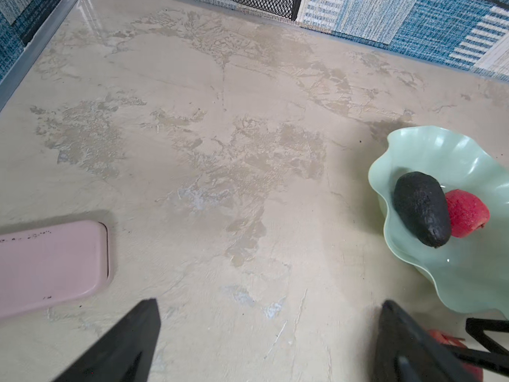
Query: From the mint-green fruit bowl @ column 481, row 270, which vertical direction in the image leads to the avocado? Say up or down.
Result: up
Query: gripper left or right of the avocado?
Result: left
Query: Which direction should the gripper move sideways to line up with the mint-green fruit bowl @ column 481, row 270?
Result: right
